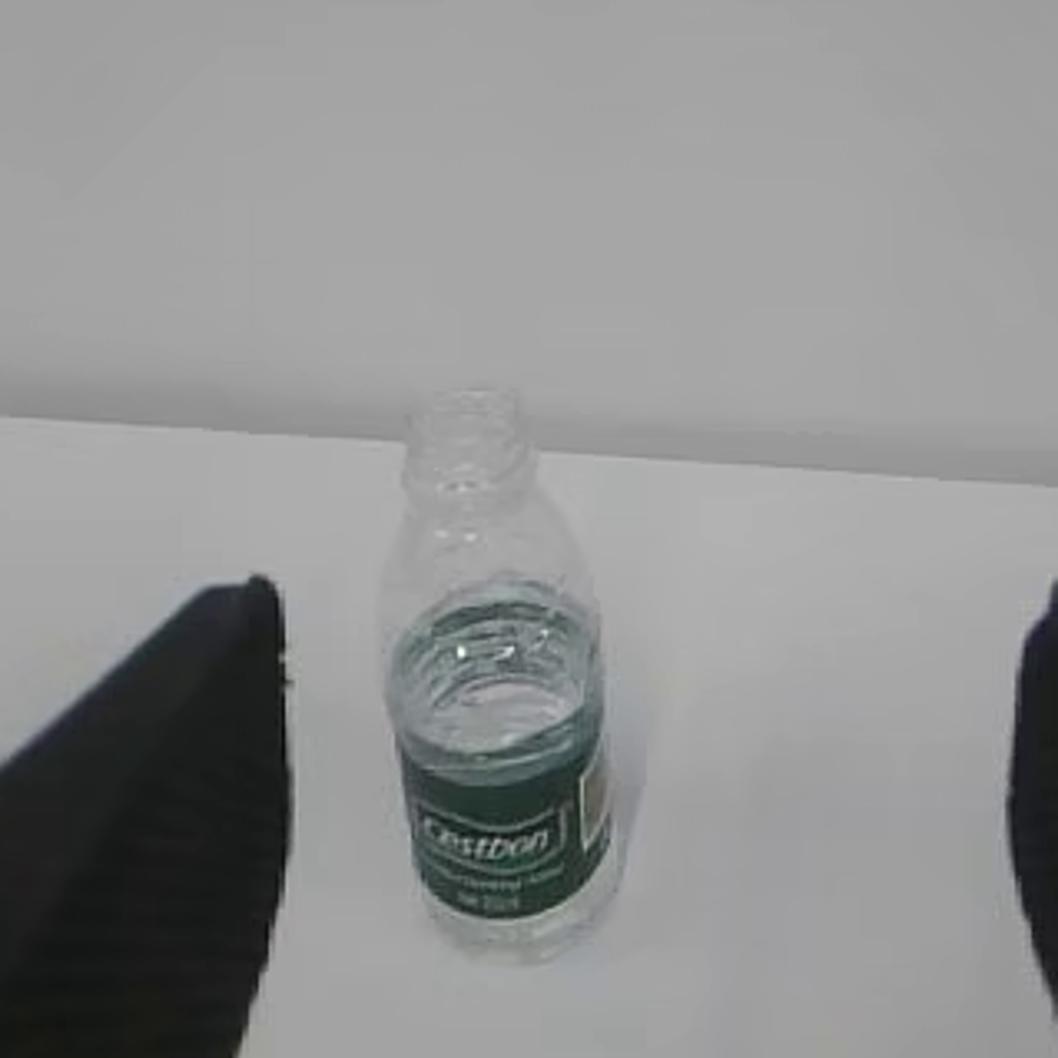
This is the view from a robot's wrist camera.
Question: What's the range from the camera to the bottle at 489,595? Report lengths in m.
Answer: 0.415

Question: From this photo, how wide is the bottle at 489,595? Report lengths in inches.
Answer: 2.2

